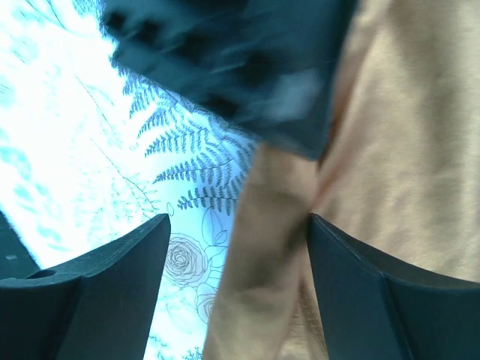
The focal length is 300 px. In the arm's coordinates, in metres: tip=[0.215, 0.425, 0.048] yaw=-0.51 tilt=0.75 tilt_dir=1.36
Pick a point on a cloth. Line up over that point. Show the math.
Cloth: at (397, 175)
Spot straight below the gripper: (240, 217)
Offset right in the image ≈ 0.078 m
Offset up in the image ≈ 0.023 m
Image right, in the arm's axes = (cos(yaw), sin(yaw)) = (cos(-0.51), sin(-0.51)) = (0.873, -0.488)
Image up, in the arm's axes = (-sin(yaw), cos(yaw)) = (0.488, 0.873)
Move = offset right * image right + offset up * image up = 0.078 * (0.873, -0.488) + 0.023 * (0.488, 0.873) = (0.079, -0.018) m
Goal = tip + move = (0.215, 0.425) + (0.079, -0.018) = (0.294, 0.407) m
Distance to move = sqrt(0.079^2 + (-0.018)^2) = 0.081 m
Lined up already (within 0.02 m)? 0.081 >= 0.02, so no
